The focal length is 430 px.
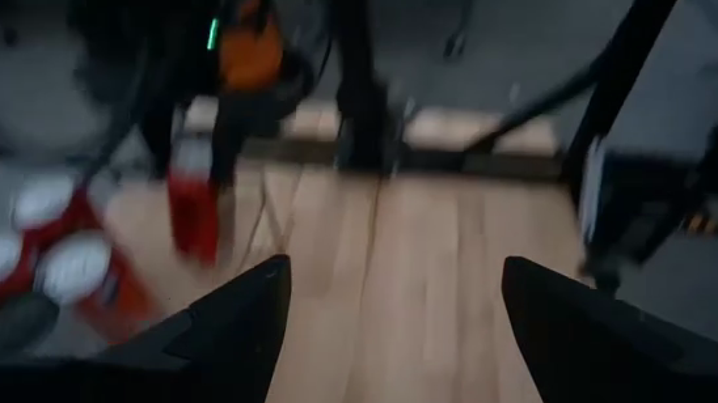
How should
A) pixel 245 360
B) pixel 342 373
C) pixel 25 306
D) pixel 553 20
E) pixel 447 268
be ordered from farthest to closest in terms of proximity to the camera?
pixel 553 20
pixel 447 268
pixel 342 373
pixel 25 306
pixel 245 360

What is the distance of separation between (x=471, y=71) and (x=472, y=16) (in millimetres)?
772

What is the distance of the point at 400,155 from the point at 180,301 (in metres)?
0.467

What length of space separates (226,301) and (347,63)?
591 mm

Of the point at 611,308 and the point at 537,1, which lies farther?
the point at 537,1

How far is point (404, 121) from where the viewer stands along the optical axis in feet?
2.687

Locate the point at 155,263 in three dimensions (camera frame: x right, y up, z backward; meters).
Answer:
(-0.226, -0.069, -0.469)

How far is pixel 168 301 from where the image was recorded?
0.436m

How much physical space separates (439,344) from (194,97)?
0.419 meters

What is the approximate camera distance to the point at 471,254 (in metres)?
0.653

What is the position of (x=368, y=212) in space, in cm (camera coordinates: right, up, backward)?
(1.7, -1.9, -71.4)

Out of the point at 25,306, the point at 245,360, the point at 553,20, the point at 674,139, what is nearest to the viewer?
the point at 245,360

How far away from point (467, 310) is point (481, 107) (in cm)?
193.1

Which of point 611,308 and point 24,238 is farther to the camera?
point 24,238

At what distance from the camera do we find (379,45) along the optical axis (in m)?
2.830

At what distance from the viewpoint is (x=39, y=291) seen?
0.908 ft

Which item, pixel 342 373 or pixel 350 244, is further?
pixel 350 244

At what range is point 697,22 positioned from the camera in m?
3.082

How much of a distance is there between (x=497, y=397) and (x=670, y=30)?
356.4cm

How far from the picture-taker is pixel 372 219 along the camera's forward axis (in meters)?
0.704

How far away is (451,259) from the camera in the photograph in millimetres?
645

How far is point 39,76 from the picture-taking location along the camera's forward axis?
265.9cm

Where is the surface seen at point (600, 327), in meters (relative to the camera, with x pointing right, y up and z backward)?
(0.040, -0.021, -0.070)
